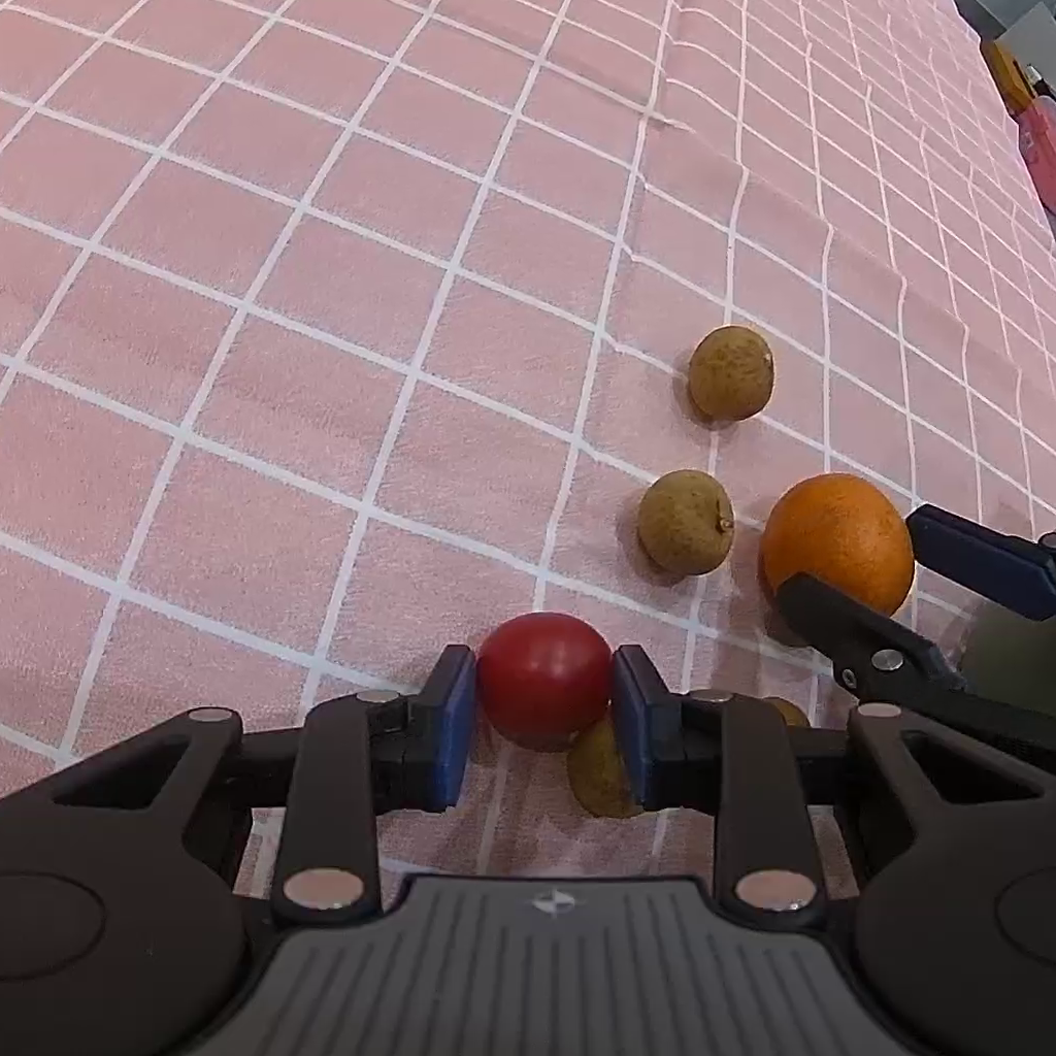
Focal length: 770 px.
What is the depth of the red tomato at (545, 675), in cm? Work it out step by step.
True span ≈ 2.8 cm
Edges: (545, 612), (545, 749)
Apparent span = 749 - 612 = 137 px
Depth = focal length * true span / apparent span = 770 * 2.8 / 137 = 15.7 cm
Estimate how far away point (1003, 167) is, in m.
0.471
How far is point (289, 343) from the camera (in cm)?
18.1
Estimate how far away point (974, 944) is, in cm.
4.8
